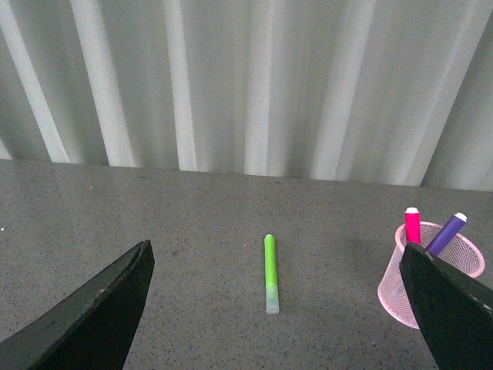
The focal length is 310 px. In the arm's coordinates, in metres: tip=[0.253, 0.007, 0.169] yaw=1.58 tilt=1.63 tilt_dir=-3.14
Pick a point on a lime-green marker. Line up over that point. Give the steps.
Lime-green marker: at (269, 273)
Where the gripper would land: below the image
Offset right in the image ≈ 0.031 m
Offset up in the image ≈ 0.243 m
Image right, in the arm's axes = (cos(yaw), sin(yaw)) = (cos(1.58), sin(1.58)) = (-0.009, 1.000)
Image up, in the arm's axes = (-sin(yaw), cos(yaw)) = (-1.000, -0.009)
Move = offset right × image right + offset up × image up = 0.031 × (-0.009, 1.000) + 0.243 × (-1.000, -0.009) = (-0.243, 0.029) m
Target = tip + move = (0.253, 0.007) + (-0.243, 0.029) = (0.010, 0.036) m
Length of the move = √((-0.243)² + 0.029²) = 0.245 m
Lined up before moving (within 0.02 m)? 0.245 ≥ 0.02, so no
